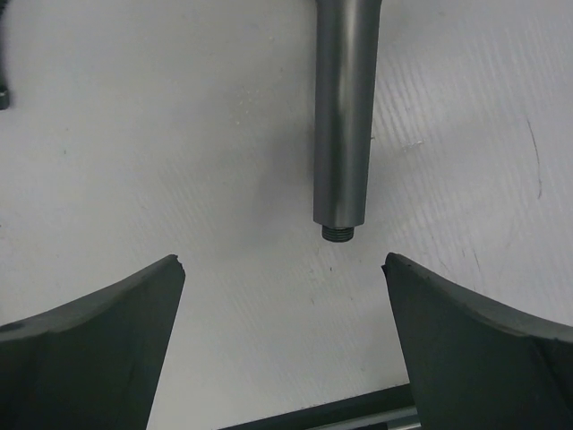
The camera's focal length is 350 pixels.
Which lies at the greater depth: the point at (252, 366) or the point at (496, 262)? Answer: point at (252, 366)
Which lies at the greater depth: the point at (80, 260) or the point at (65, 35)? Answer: point at (80, 260)
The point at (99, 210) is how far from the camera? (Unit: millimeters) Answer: 257
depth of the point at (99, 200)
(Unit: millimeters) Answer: 254
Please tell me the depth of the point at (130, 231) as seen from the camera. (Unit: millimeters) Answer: 258
